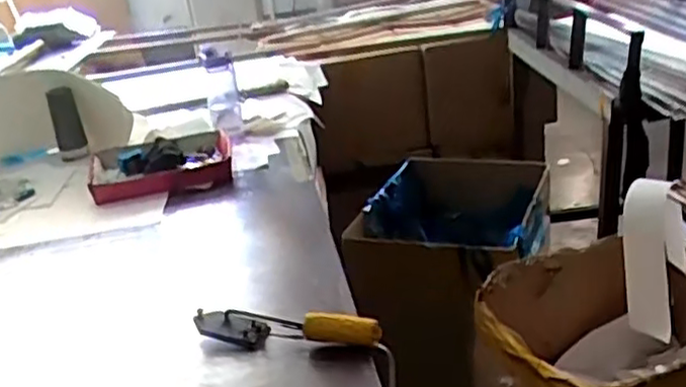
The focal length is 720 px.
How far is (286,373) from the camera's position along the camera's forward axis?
93.8cm

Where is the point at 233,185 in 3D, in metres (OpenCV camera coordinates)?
(-0.246, -0.017, 1.607)

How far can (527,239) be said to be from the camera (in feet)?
5.386

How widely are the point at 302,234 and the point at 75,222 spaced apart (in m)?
0.501

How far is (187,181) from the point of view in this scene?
5.180 ft

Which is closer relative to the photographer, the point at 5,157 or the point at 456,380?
the point at 456,380

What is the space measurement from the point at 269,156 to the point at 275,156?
2.6 cm

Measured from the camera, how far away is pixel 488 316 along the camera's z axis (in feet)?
4.931

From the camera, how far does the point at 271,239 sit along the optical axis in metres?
1.271

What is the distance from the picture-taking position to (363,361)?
3.144ft

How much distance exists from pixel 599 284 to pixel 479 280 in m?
0.267

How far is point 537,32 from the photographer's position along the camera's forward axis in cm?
211.5

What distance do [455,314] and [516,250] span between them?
21.1cm

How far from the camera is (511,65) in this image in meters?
2.256

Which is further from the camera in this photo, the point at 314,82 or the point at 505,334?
the point at 314,82

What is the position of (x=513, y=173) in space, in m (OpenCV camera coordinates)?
(0.507, -0.059, 2.133)

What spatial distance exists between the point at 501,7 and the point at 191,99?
112.0 centimetres

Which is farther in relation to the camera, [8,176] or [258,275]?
[8,176]

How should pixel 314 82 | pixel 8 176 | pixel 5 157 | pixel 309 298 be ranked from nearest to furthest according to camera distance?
pixel 309 298 < pixel 8 176 < pixel 5 157 < pixel 314 82

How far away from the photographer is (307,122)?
6.978ft

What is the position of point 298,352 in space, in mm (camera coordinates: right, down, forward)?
(-60, 217, 984)

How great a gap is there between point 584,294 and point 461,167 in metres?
0.629

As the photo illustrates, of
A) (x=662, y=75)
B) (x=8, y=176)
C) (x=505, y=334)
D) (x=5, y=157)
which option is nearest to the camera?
(x=505, y=334)
